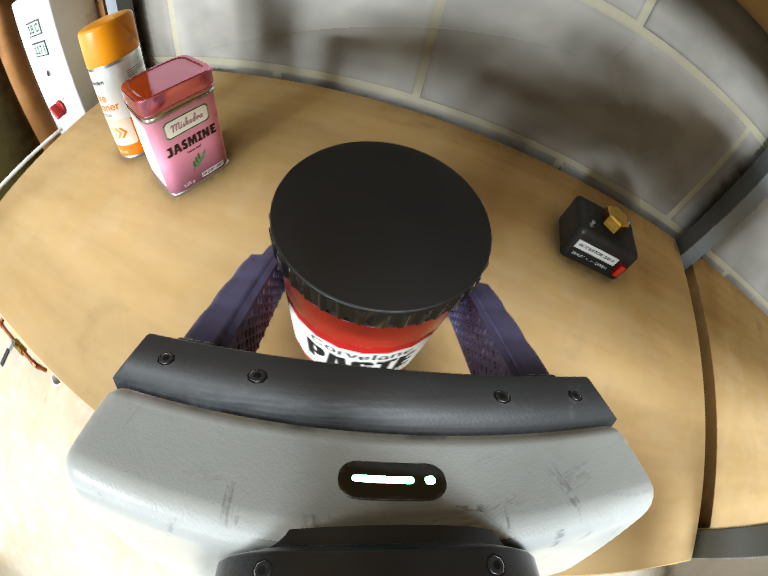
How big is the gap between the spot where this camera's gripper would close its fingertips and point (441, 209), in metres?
0.080

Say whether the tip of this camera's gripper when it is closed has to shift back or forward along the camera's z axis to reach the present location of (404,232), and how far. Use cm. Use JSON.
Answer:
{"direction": "back", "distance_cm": 8.1}

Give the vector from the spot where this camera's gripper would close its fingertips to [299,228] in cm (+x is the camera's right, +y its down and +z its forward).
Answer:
(-2.2, -0.3, -8.8)

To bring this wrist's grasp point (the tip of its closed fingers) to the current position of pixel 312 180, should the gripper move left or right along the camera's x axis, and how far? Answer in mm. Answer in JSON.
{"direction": "left", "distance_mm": 21}

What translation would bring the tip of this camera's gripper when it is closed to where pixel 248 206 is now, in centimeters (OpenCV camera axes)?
(-11.9, -5.8, 8.3)

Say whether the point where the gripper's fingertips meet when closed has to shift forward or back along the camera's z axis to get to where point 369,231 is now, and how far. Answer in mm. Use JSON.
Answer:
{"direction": "back", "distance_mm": 84}

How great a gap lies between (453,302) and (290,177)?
0.084m

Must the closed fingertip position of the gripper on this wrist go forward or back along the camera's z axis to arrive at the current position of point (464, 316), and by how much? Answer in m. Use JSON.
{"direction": "back", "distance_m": 0.053}

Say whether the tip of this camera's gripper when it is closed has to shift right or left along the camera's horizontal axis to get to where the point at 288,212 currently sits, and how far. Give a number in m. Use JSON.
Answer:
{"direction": "left", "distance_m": 0.027}

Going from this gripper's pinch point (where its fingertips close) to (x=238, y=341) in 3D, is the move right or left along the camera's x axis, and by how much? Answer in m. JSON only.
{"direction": "left", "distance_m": 0.038}

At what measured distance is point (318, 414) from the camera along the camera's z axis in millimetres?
63

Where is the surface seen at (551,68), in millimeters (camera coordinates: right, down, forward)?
(206, -270, 311)

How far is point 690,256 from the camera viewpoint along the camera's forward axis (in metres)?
0.375

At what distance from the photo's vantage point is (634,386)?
0.851 feet

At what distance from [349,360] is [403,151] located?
0.106m

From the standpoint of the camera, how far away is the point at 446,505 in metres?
0.047

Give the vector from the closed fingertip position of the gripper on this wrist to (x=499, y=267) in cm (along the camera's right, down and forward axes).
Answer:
(11.8, 0.0, 9.3)

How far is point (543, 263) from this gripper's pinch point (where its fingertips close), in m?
0.203

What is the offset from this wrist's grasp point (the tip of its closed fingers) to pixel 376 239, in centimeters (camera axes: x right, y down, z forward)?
(0.7, 0.1, -8.5)

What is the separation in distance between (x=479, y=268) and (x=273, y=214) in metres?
0.082
